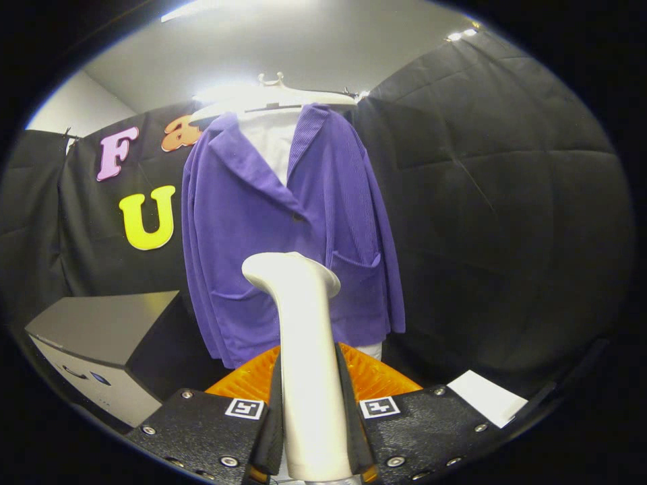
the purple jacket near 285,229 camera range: 37.7 cm
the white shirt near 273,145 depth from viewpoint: 37.9 cm
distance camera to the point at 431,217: 75.0 cm
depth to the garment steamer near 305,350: 10.5 cm
